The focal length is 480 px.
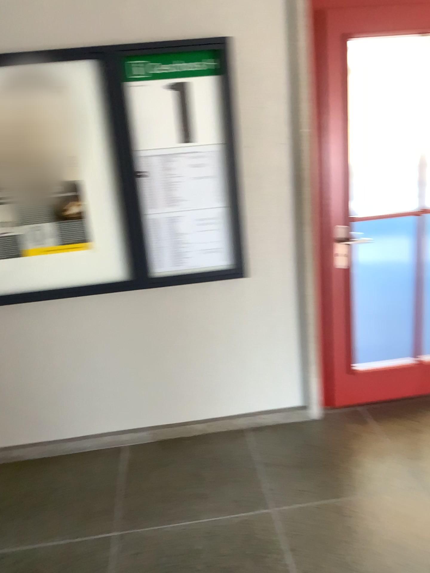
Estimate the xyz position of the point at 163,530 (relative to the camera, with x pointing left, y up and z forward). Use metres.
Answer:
(0.21, -1.05, 2.01)

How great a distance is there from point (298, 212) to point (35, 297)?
4.61 feet

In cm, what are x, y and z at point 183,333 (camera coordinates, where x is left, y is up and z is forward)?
(16, -29, 256)

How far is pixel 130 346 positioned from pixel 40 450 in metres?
0.75

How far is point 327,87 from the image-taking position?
2295 mm

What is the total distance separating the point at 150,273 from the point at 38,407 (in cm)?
97

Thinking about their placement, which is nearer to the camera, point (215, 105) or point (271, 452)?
point (215, 105)

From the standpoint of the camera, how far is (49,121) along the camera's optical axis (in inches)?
87.4

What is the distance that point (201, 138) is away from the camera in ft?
7.58

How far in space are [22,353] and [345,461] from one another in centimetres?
173

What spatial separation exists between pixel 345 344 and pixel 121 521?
1463 millimetres

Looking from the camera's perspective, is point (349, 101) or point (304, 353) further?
point (304, 353)

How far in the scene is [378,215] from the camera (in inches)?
100

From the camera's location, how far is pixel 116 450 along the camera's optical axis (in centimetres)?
259

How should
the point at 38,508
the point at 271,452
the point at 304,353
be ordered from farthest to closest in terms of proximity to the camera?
1. the point at 304,353
2. the point at 271,452
3. the point at 38,508

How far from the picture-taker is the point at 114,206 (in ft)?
7.64

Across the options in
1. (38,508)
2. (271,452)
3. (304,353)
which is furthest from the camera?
(304,353)

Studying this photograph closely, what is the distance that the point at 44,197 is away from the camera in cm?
230

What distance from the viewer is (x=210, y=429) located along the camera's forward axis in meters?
2.67

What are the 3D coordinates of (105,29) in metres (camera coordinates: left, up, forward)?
(0.49, 1.12, 2.14)

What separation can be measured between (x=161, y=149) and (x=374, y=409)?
1873 millimetres

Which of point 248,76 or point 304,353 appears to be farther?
point 304,353

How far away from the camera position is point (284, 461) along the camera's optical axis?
238 centimetres
